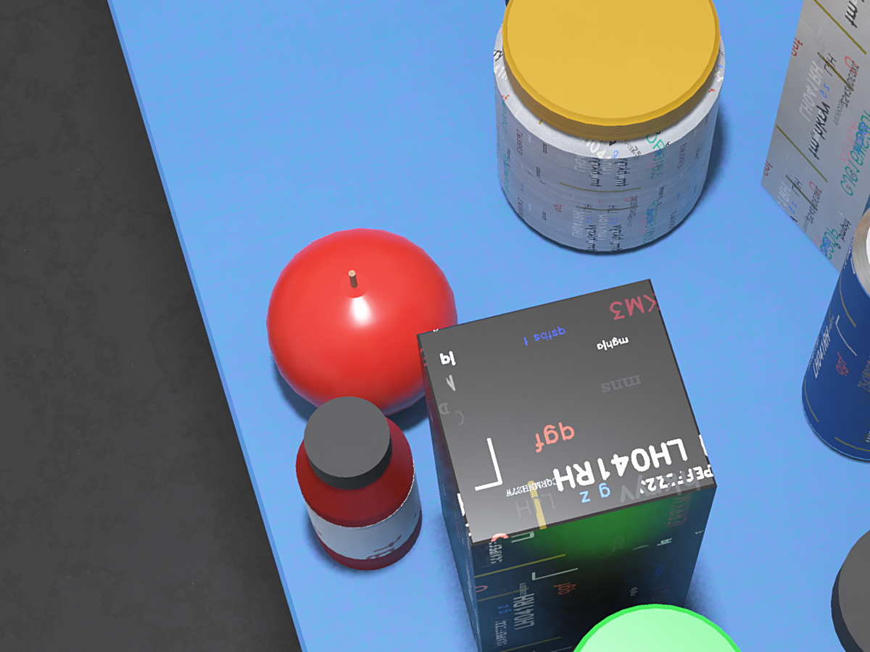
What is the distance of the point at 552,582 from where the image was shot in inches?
22.83

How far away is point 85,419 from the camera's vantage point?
1652 mm

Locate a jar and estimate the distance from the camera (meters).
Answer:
(606, 115), 0.663 meters

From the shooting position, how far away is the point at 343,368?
677 mm

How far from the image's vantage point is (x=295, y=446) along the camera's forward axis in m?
0.726

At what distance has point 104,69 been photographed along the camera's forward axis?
1.807m

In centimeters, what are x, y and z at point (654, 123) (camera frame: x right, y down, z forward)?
(8.1, -7.4, 66.7)

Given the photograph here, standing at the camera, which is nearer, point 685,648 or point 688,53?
point 685,648

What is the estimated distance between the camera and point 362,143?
78.2 centimetres

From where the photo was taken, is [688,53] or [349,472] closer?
[349,472]

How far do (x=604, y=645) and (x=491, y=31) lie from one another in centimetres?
32.2

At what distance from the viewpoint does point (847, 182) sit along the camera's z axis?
69.2cm

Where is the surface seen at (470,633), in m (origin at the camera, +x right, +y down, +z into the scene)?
(0.013, 0.117, 0.691)

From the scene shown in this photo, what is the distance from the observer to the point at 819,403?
27.28 inches

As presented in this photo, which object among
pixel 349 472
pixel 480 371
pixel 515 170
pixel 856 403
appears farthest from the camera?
pixel 515 170

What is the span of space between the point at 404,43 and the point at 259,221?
0.350ft

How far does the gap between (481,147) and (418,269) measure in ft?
0.356

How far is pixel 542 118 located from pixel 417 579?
0.183m
